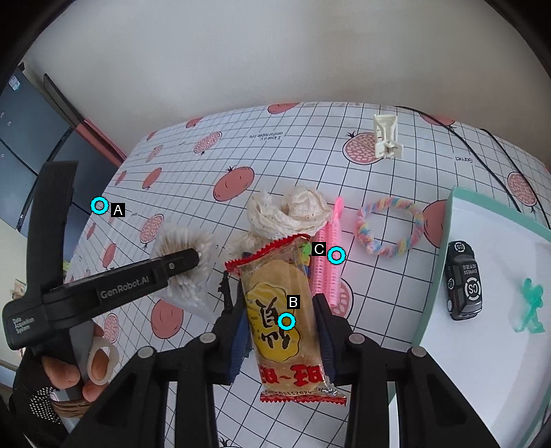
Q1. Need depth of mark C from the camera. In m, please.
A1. 0.185

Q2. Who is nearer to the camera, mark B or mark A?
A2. mark B

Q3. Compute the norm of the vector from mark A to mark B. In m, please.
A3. 0.859

